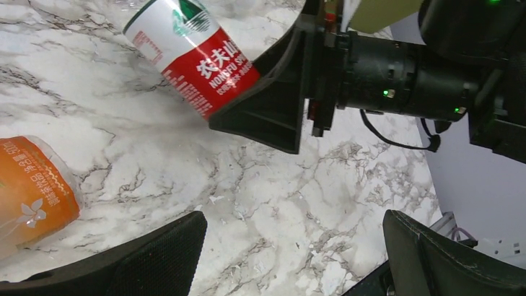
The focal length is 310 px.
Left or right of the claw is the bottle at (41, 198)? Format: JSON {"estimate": "left"}
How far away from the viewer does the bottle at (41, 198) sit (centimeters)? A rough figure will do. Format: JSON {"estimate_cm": 18}
